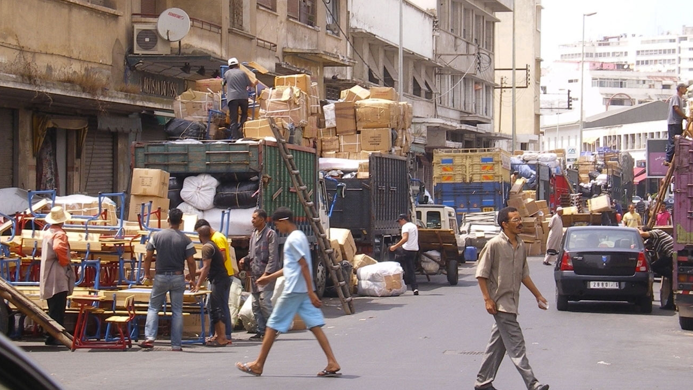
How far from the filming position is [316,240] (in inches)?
732

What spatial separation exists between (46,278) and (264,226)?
116 inches

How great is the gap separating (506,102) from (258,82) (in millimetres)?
55593

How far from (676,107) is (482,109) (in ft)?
137

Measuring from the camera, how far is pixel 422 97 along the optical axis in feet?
158

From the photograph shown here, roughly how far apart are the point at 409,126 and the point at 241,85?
32.8ft

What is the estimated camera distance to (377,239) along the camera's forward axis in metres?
23.1

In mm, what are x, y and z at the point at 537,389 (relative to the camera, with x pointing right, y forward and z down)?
(1687, 8917, 1720)

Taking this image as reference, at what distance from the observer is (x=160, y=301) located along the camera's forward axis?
1223cm

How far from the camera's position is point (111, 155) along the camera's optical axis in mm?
22533

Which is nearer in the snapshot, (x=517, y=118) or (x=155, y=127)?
(x=155, y=127)

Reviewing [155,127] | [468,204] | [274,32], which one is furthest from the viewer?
[468,204]

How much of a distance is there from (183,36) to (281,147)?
18.6 ft

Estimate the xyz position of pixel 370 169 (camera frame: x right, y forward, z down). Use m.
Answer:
(0.54, 22.28, -0.57)

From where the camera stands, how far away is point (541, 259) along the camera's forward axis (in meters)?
35.2

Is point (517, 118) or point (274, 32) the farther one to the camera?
point (517, 118)

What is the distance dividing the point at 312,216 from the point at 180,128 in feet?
12.6

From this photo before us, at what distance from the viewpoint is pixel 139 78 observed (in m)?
22.4

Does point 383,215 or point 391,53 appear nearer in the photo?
point 383,215

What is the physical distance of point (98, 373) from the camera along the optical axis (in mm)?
10464

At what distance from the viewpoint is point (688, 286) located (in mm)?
15303

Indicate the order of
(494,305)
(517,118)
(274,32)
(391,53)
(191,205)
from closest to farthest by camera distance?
(494,305), (191,205), (274,32), (391,53), (517,118)

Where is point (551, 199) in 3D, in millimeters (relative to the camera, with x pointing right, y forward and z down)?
(9532, 46910, 186)
